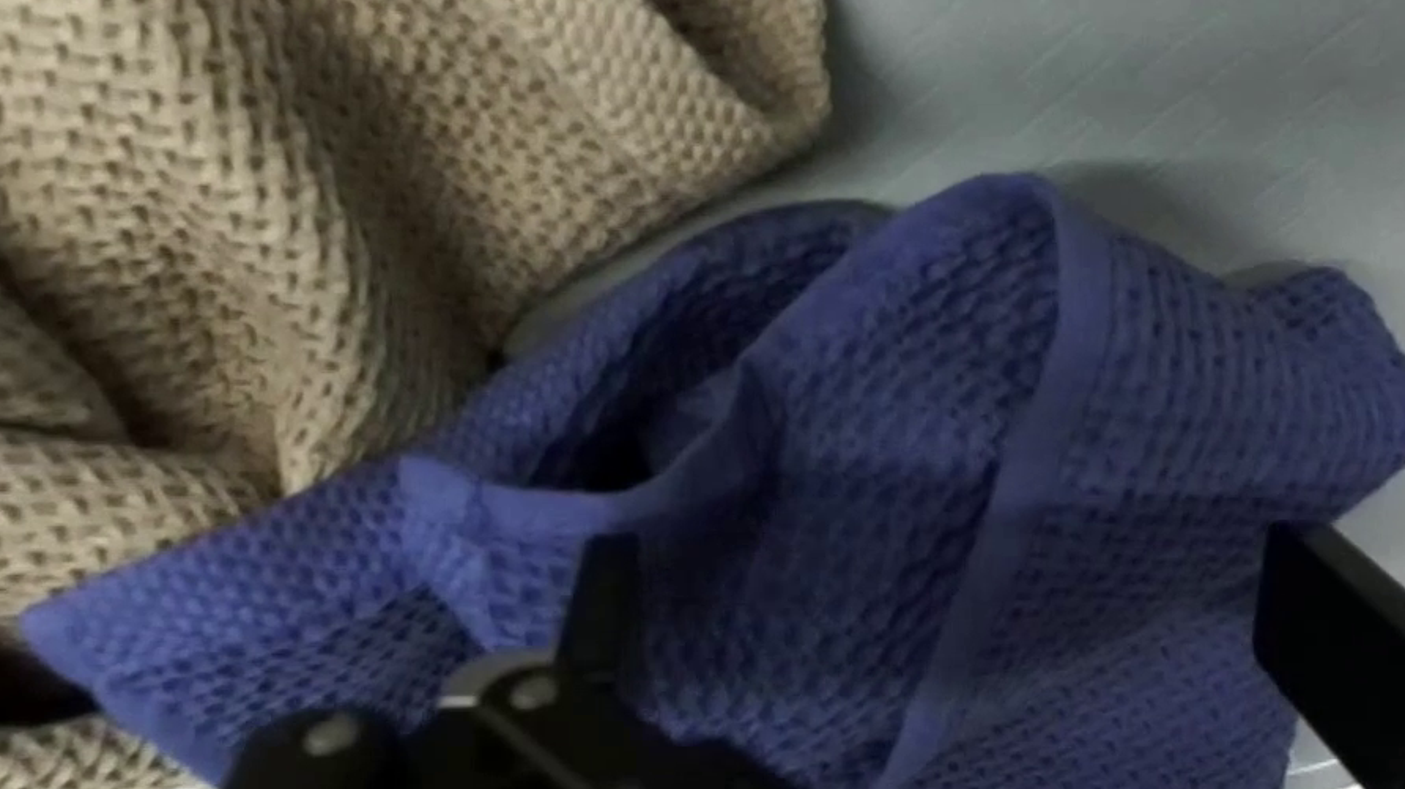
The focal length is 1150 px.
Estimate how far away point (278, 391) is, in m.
0.18
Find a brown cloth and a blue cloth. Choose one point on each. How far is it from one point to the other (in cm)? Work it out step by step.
Brown cloth: at (181, 151), depth ≈ 15.6 cm
Blue cloth: at (986, 427), depth ≈ 16.7 cm
Difference in the image plane ≈ 11.8 cm
Depth difference = 16.7 - 15.6 = 1.1 cm
Distance = √(difference in the image plane² + depth difference²) = √(11.8² + 1.1²) = 11.9 cm
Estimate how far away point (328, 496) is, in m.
0.17
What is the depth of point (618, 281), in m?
0.21
